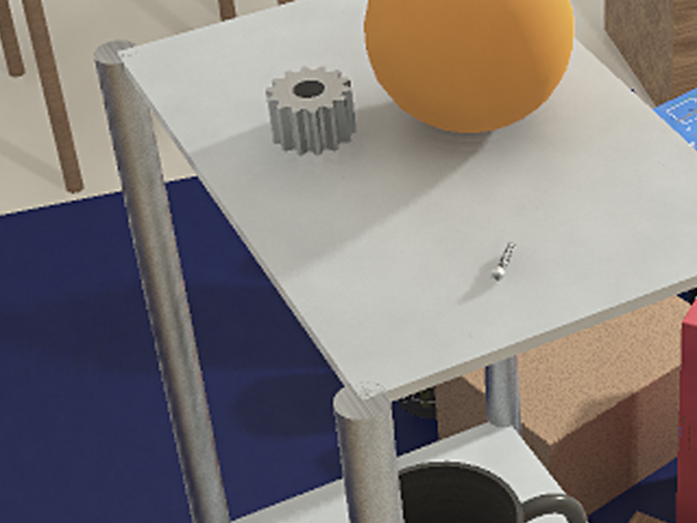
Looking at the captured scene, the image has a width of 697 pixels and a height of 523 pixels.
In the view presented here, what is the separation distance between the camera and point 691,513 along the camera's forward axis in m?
1.35

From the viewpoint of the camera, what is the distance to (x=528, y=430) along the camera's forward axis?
52.40 inches

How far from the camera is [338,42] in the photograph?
2.659 ft

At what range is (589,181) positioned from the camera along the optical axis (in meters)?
0.71

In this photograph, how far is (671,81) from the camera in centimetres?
293.3

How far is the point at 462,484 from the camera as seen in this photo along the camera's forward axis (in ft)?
2.99

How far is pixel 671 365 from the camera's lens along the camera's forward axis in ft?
4.49

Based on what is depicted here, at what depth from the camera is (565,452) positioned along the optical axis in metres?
1.33
